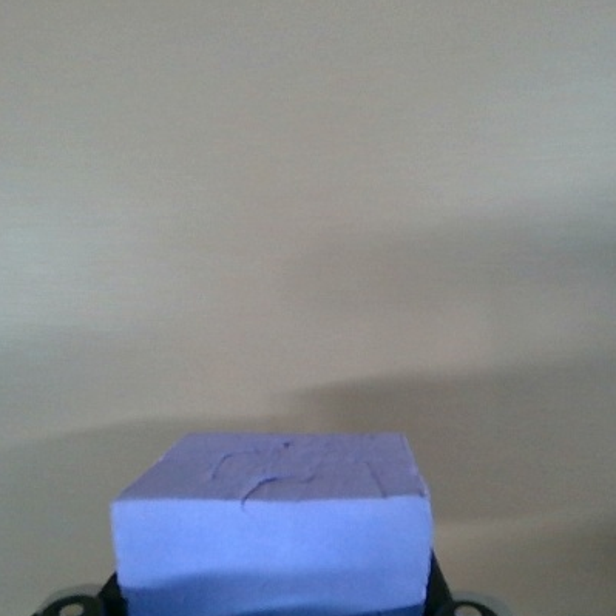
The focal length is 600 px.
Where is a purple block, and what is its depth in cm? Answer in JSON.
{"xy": [274, 551], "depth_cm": 11.2}
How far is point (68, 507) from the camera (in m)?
0.24
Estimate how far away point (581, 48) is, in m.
0.23
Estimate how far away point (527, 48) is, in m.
0.23
